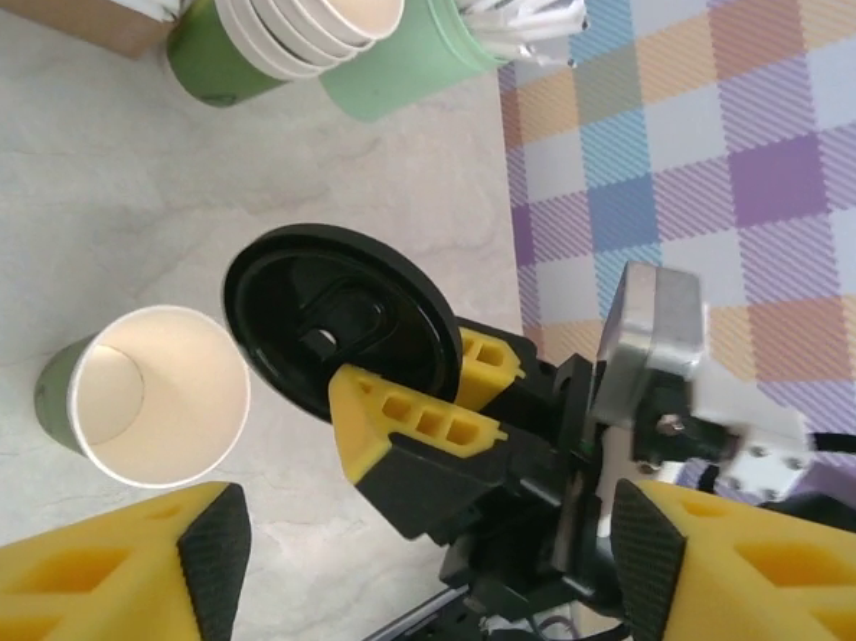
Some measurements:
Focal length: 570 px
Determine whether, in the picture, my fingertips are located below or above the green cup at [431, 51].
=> below
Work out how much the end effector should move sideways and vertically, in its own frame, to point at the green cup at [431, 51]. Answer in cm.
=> right by 0.5 cm and up by 5.1 cm
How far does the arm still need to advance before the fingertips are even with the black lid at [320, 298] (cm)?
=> 11.2 cm
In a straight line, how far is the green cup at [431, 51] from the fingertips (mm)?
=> 431 mm
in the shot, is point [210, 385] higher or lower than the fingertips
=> higher
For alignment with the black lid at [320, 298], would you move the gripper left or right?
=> left
